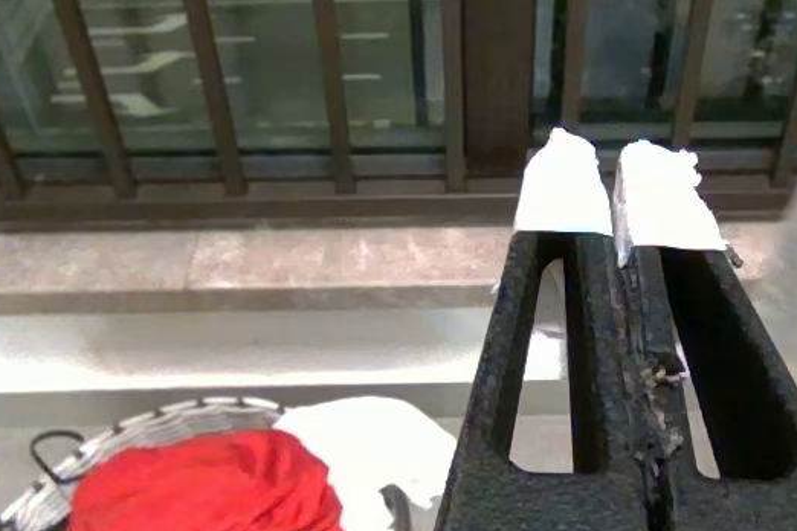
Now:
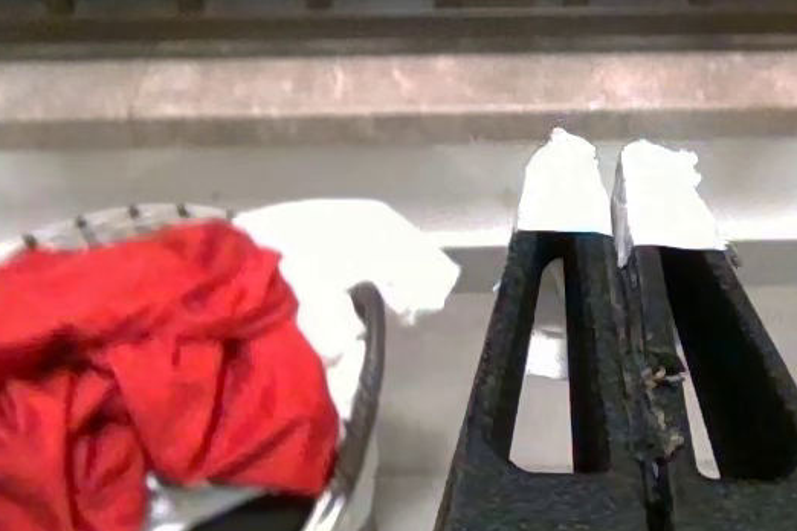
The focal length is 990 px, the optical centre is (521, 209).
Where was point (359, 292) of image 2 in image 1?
[388, 491]
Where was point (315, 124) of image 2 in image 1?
[342, 293]
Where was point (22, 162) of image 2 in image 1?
[92, 323]
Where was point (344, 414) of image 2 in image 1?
out of view
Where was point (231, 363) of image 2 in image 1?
out of view
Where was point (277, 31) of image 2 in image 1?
[309, 209]
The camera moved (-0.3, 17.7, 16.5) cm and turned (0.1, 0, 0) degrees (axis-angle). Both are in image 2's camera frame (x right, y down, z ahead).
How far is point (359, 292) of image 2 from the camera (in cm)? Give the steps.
Same point in image 1: (388, 491)
Lens distortion: small
With the camera's turn undone = (388, 491) rotated by (-0.1, 0, 0) degrees = (388, 493)
Parallax in y = 493 − 292 = 201 px
Pixels from centre = 493 − 209 = 284 px
Depth = (focal length × move down − pixels from centre × move ahead) ÷ parallax = (990 × 17.7 − 284 × 16.5) ÷ 201 = (17523 − 4686) ÷ 201 = 12837 ÷ 201 = 63.9 cm
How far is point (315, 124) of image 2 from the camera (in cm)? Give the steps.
Same point in image 1: (342, 293)
Lens distortion: small
With the camera's turn undone = (342, 293) rotated by (-0.1, 0, 0) degrees = (342, 295)
Parallax in y = 295 − 124 = 171 px
Pixels from centre = 295 − 209 = 86 px
Depth = (focal length × move down − pixels from centre × move ahead) ÷ parallax = (990 × 17.7 − 86 × 16.5) ÷ 171 = (17523 − 1419) ÷ 171 = 16104 ÷ 171 = 94.2 cm
